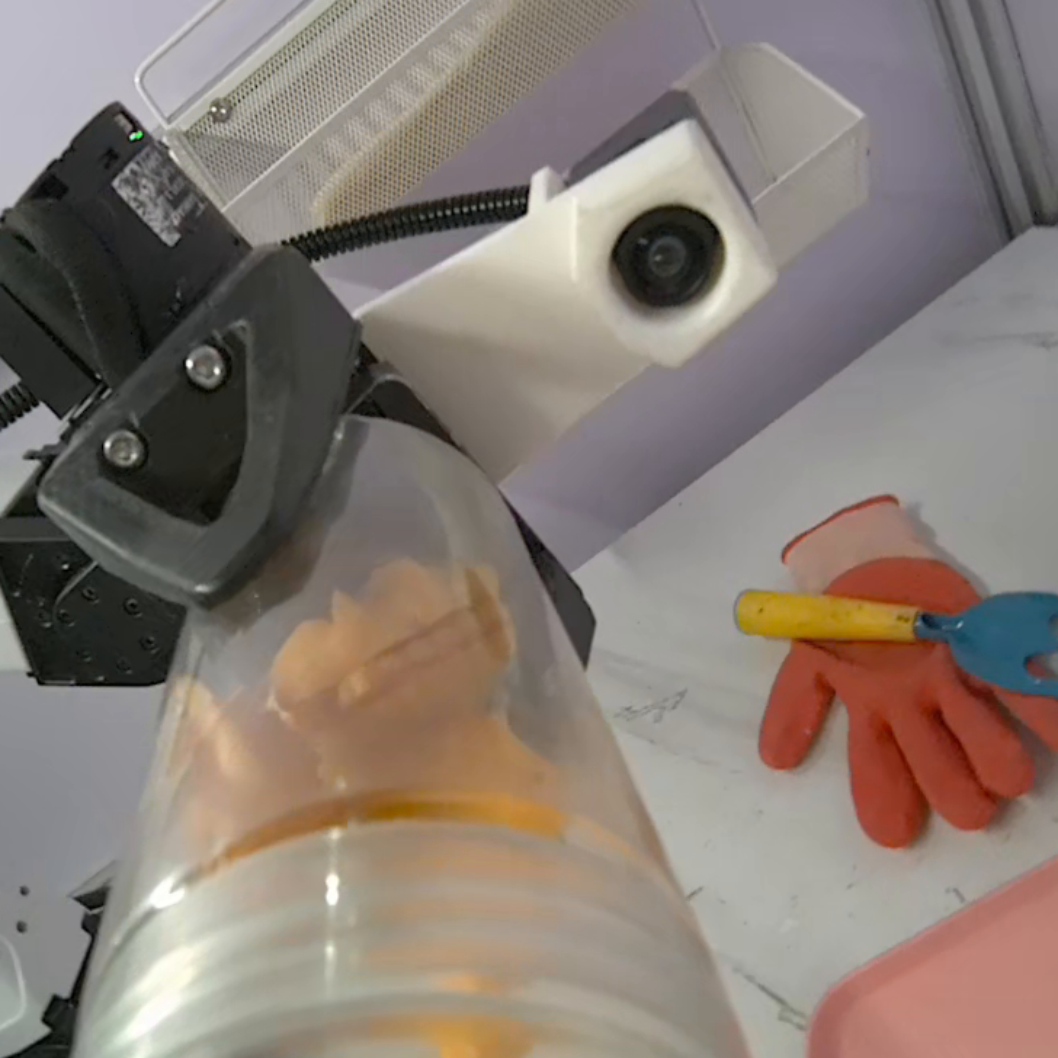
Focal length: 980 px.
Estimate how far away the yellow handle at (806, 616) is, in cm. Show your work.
Physical size ≈ 9.4 cm
Endpoints: (735, 611), (916, 626)
Size in the image = √((916 − 735)² + (626 − 611)²) = 182 px
Distance = focal length × physical size ÷ size in the image = 980 × 9.4 ÷ 182 = 50.6 cm
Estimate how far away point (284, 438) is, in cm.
14.7
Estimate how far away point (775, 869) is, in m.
0.472
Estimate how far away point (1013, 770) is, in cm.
41.4
